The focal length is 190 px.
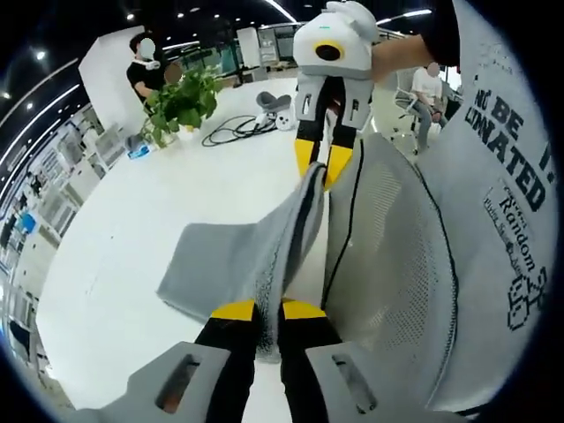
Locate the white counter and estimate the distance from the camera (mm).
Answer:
(132, 230), 403 mm

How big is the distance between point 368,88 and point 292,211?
15.5 centimetres

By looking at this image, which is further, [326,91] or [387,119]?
[387,119]

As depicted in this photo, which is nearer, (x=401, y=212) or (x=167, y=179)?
(x=401, y=212)

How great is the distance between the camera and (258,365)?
0.20m

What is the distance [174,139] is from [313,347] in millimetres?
949

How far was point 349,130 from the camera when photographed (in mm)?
167

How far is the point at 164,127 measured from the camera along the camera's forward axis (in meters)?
0.58

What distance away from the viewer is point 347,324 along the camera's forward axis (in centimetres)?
21.7

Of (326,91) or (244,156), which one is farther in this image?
(244,156)

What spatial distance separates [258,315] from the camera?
0.313 feet

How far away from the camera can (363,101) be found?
0.16 metres

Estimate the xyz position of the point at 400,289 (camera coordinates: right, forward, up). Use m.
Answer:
(0.139, 0.173, -0.089)

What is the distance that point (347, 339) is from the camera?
0.20m

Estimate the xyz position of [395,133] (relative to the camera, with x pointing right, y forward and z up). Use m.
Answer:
(1.620, 2.131, 1.102)

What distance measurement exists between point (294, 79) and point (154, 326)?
5.924ft

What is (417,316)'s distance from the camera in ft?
0.42

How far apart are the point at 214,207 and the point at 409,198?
0.39 metres
